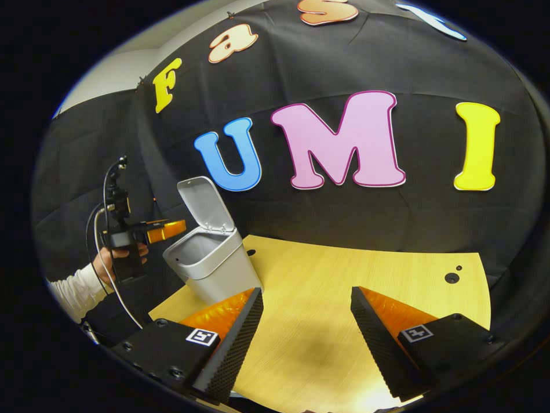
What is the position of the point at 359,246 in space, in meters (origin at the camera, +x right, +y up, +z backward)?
(0.315, -0.174, -0.635)

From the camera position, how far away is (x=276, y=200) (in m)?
0.72

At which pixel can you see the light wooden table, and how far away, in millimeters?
[348,276], 549 millimeters

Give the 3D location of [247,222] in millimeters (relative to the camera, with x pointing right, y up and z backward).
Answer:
(-139, -89, -914)

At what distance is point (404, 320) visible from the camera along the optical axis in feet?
0.22

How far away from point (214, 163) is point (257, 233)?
43.2cm

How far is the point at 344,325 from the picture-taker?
1.232 feet

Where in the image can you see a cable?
(117, 293)

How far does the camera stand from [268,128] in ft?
1.83

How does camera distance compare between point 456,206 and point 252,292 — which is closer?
point 252,292

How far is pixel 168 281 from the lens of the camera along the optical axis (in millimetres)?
1113

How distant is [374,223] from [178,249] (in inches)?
26.09

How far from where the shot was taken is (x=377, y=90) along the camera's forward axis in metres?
0.32

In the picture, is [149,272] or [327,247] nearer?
[327,247]

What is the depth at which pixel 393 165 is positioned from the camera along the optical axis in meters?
0.40

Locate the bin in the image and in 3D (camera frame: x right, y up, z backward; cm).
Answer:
[211,262], at (-16.6, -15.8, -43.5)

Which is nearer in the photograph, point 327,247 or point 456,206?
point 456,206

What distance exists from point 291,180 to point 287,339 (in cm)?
56.2

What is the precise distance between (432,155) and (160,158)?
135.3 centimetres

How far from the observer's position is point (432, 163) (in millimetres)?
334
